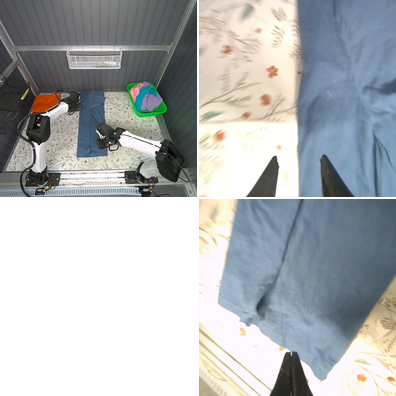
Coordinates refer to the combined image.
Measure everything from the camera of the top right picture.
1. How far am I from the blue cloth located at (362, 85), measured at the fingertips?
approx. 13.0 cm
